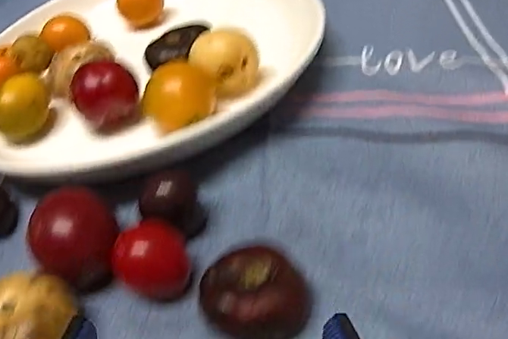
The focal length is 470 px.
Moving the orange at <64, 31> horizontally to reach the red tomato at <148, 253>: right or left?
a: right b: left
a: right
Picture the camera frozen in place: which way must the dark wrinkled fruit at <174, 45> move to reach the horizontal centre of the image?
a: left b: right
b: right
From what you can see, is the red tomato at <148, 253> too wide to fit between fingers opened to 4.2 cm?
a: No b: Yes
a: No
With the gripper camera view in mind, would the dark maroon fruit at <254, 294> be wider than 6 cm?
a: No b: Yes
a: No
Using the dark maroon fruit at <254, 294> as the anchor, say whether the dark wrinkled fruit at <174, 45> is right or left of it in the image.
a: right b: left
b: left
